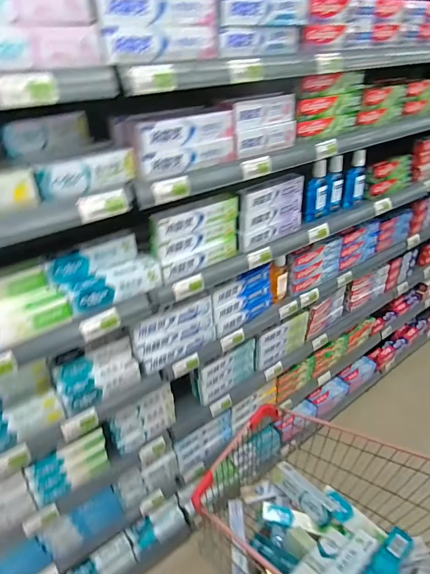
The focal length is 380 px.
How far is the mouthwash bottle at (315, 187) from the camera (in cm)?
112.2
